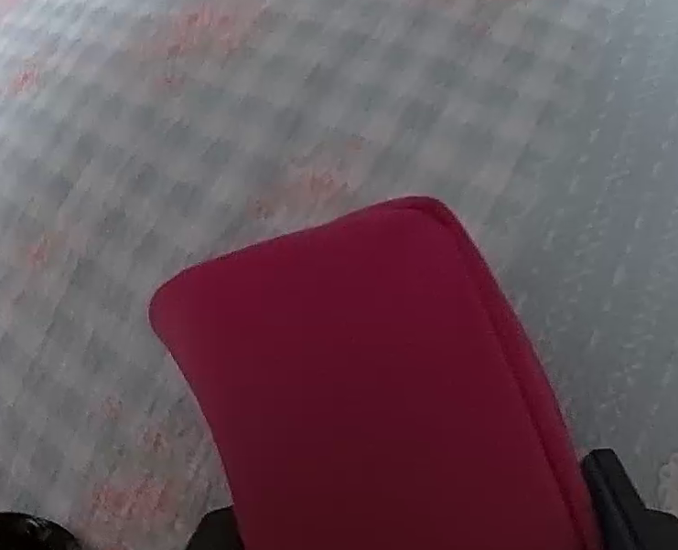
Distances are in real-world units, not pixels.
distance from the point at (184, 321) to the point at (572, 213) is roughly 95 mm
The distance from the camera to the point at (6, 232) comes out to 174 mm.
The nearer to the camera, of the point at (254, 125) and the point at (184, 321), is the point at (184, 321).
The z-distance from the camera to the point at (412, 474) is 85 mm.
The distance from the camera to the point at (177, 222) is 158 mm.
In camera coordinates, the point at (572, 213) has a depth of 132 mm.
The point at (209, 394) is at a depth of 96 mm.
